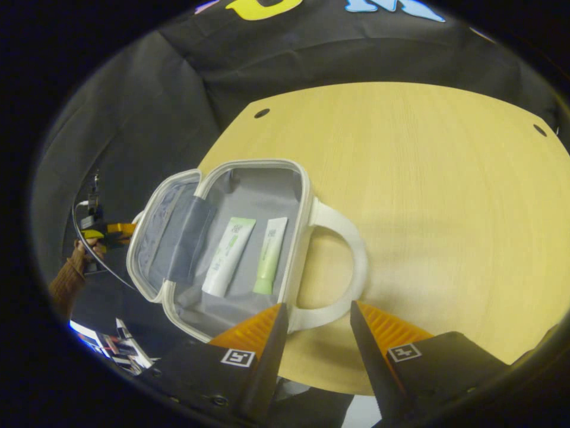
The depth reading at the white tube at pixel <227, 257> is 27 centimeters.
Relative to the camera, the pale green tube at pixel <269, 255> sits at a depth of 25 centimeters.
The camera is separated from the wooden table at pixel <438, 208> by 18 centimeters.
